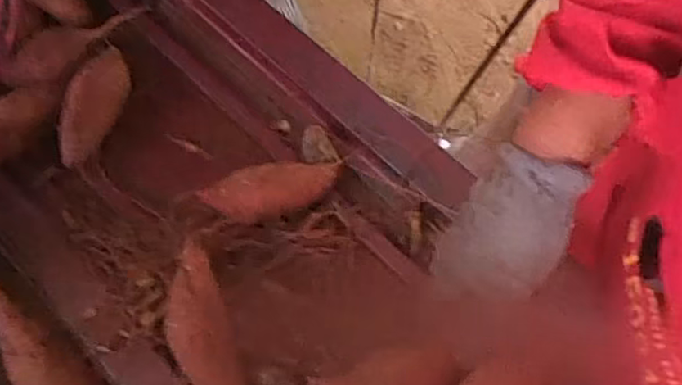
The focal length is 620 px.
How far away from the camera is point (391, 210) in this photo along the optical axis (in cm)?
56.8

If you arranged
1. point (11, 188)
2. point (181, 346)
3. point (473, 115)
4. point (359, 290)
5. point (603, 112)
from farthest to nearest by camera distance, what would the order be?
point (473, 115), point (11, 188), point (359, 290), point (181, 346), point (603, 112)

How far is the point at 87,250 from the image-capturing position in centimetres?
56.9

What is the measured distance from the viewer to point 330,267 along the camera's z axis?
556 mm

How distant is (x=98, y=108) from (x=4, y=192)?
12.6 cm

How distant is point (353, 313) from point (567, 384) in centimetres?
18.2

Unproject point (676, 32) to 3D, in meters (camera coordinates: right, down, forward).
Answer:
(0.185, -0.088, 0.343)

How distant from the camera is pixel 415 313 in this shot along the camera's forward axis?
538 mm

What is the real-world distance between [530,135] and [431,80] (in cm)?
116.8

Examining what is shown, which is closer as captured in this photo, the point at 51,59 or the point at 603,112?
the point at 603,112

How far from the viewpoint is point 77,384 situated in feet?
1.718

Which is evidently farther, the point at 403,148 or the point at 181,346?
the point at 403,148

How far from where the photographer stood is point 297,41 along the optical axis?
24.96 inches

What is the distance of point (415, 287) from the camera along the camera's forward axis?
543 millimetres

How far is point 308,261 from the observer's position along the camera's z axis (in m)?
0.559

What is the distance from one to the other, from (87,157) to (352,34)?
105.3 cm

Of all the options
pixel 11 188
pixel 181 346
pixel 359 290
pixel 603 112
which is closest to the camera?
pixel 603 112

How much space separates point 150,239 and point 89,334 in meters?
0.096

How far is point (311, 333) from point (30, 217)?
0.294m

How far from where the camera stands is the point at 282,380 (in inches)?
20.68

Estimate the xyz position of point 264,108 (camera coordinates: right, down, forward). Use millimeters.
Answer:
(-77, -85, 629)

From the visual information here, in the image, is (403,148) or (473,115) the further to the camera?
(473,115)

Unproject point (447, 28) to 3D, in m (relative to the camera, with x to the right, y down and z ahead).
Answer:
(0.269, -0.413, 1.562)
